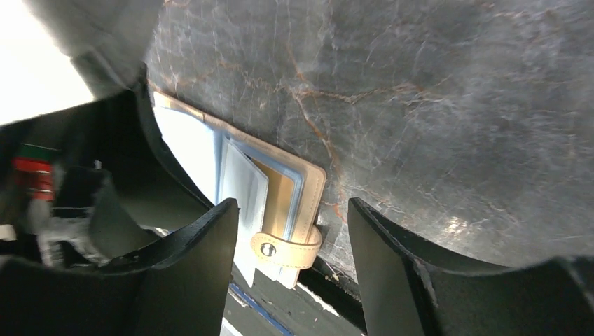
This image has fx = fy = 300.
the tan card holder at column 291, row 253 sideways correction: left by 1 mm
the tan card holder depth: 188 mm
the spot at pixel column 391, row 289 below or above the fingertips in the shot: below
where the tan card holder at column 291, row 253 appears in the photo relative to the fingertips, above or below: below
